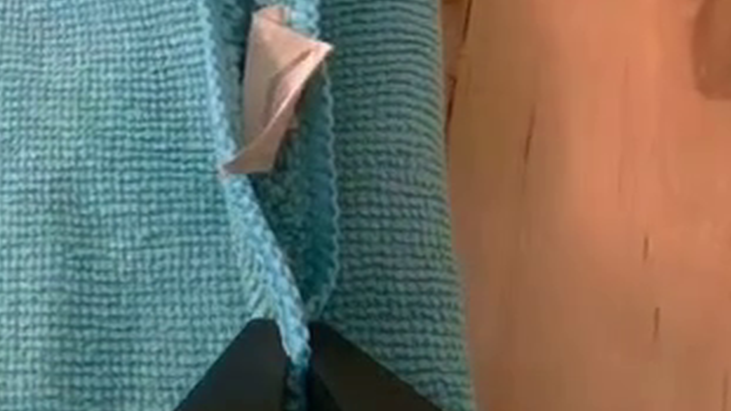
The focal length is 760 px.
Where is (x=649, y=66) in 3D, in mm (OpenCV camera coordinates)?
(48, -24, 142)

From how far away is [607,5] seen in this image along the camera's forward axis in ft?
0.48

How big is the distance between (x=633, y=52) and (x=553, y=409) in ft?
0.21

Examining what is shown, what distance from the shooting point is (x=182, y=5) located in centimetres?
13.3

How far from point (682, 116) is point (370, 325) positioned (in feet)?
0.22

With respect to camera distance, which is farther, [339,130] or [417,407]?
[339,130]

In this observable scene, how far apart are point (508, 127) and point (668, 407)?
5.1 centimetres

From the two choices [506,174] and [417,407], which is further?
[506,174]

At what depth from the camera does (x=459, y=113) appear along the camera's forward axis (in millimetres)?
139

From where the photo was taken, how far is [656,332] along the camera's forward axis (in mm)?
129

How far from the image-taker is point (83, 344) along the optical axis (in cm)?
11.9

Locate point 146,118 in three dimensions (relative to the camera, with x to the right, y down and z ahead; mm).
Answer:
(-38, -15, 129)

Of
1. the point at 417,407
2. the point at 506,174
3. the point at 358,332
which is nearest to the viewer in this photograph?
the point at 417,407

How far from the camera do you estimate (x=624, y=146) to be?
0.452 feet

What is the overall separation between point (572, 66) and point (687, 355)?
0.05 m

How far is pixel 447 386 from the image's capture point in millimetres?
113

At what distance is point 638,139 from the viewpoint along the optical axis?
138mm
